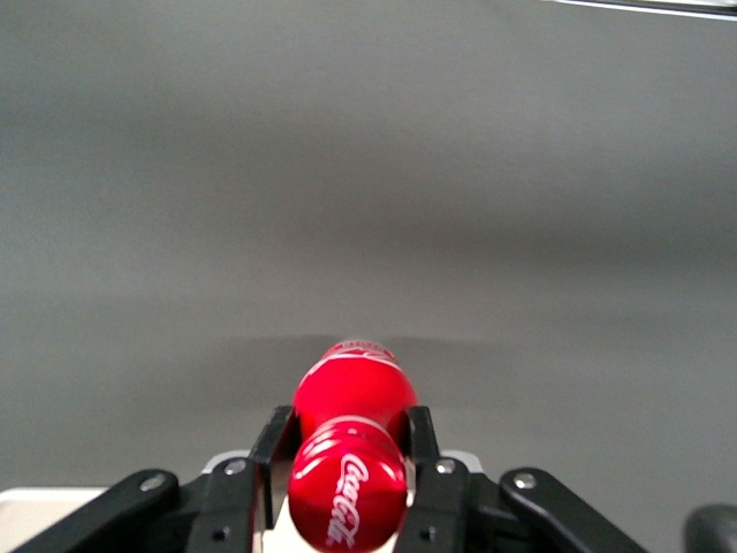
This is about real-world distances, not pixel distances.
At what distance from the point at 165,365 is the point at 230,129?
0.599 feet

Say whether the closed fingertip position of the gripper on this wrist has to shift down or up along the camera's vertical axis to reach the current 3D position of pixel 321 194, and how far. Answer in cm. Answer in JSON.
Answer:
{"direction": "up", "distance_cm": 11.6}

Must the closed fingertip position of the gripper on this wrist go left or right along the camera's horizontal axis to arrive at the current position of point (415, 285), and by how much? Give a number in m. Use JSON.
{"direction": "right", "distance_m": 0.041}

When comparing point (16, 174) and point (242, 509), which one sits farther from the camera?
point (16, 174)

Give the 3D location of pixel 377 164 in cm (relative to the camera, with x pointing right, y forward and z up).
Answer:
(0.2, 33.5, 8.5)

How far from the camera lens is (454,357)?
34.7 cm

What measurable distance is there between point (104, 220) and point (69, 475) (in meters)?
0.19

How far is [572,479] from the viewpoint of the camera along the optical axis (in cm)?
35.9

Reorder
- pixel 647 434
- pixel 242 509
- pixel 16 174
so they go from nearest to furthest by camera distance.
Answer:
pixel 242 509 < pixel 16 174 < pixel 647 434

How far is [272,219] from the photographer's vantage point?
332 millimetres

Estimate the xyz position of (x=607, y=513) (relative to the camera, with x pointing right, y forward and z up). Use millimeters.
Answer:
(193, 363, -195)

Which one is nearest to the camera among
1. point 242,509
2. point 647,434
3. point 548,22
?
point 242,509

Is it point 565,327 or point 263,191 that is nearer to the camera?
point 263,191

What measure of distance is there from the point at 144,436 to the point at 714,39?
54.1 centimetres

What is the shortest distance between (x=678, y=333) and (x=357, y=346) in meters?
0.31

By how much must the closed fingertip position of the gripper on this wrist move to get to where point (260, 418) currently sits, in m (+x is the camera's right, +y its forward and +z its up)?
(-0.077, 0.183, -0.055)

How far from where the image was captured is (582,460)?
0.36 meters

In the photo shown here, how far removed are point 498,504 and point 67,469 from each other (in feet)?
1.17

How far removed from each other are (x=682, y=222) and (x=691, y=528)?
25.6 centimetres

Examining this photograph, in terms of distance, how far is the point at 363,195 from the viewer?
1.102ft

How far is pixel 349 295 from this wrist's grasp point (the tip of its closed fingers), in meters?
0.19

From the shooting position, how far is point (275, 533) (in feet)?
1.12

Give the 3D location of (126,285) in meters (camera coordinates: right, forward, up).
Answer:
(-0.183, 0.326, -0.006)

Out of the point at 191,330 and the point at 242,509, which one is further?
the point at 191,330

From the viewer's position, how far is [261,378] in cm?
33.7

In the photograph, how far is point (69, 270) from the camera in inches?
12.70

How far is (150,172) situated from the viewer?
0.32m
